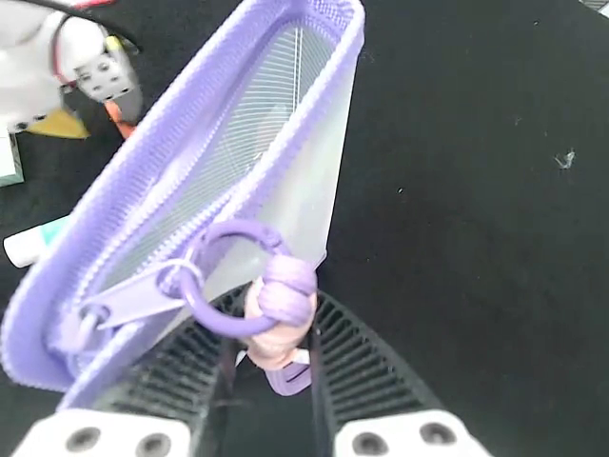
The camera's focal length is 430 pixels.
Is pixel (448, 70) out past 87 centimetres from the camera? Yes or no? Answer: no
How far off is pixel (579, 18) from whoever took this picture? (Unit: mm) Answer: 432 millimetres
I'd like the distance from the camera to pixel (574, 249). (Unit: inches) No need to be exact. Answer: 14 inches
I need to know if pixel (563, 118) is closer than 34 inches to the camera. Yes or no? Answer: yes
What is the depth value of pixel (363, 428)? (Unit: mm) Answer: 81 millimetres
